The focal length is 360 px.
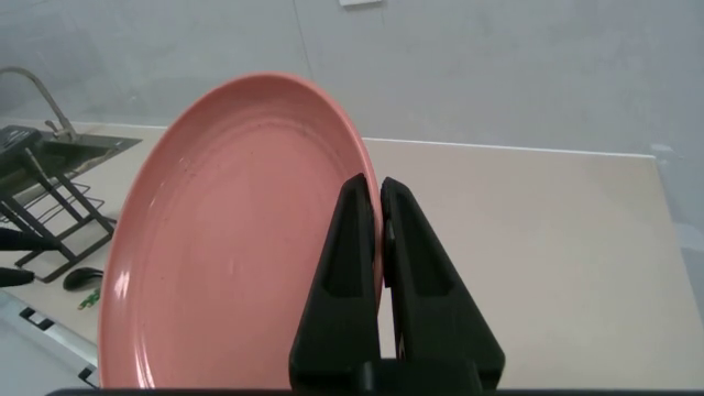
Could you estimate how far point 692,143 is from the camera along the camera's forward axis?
53.5cm

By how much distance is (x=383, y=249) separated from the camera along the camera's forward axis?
0.337ft

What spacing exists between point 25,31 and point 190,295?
1.517 meters

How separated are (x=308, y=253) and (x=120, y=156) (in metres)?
1.066

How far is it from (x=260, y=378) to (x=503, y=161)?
59.0 cm

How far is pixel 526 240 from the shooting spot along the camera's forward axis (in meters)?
0.473

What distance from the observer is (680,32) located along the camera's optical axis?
18.48 inches

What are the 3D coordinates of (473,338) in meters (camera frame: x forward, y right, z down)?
(0.067, 0.024, 0.026)

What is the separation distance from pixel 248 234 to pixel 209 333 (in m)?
0.048

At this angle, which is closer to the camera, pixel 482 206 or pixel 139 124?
pixel 482 206

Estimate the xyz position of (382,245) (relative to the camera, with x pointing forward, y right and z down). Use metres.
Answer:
(0.103, 0.010, 0.013)

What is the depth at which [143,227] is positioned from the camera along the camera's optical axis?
0.191m

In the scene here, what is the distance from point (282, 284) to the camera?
149 mm

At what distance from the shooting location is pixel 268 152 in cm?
16.5

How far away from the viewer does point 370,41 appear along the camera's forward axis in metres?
0.666

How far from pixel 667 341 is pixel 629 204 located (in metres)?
0.218

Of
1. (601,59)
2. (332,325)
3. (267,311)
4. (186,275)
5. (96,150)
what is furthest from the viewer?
(96,150)

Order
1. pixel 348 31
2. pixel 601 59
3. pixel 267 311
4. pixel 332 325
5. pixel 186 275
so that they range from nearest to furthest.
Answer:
1. pixel 332 325
2. pixel 267 311
3. pixel 186 275
4. pixel 601 59
5. pixel 348 31

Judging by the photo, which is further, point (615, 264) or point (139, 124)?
point (139, 124)

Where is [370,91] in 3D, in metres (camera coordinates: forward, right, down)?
(0.732, 0.044, -0.221)

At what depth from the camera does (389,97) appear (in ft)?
2.361

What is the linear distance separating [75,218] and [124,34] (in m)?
0.552

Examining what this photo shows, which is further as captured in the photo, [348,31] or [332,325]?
[348,31]
